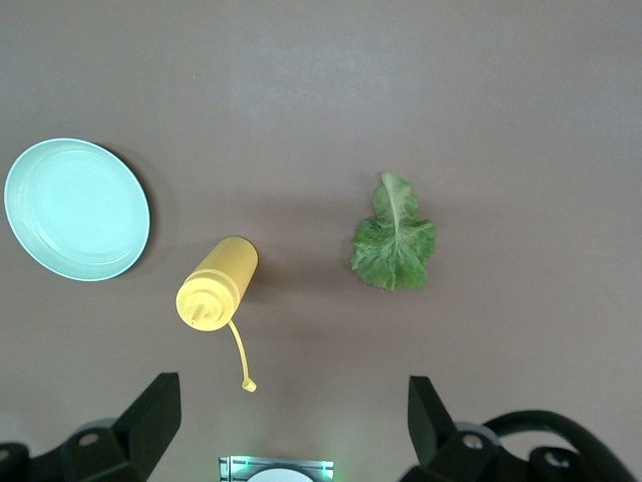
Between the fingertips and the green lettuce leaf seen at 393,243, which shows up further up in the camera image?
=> The green lettuce leaf seen at 393,243.
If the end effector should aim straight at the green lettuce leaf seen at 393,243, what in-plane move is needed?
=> Right by 111 millimetres, up by 15 millimetres.
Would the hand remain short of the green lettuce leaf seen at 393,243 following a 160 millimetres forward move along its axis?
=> Yes.
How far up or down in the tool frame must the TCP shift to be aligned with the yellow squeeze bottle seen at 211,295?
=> Down by 21 millimetres.
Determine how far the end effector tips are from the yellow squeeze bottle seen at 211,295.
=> Approximately 253 millimetres.
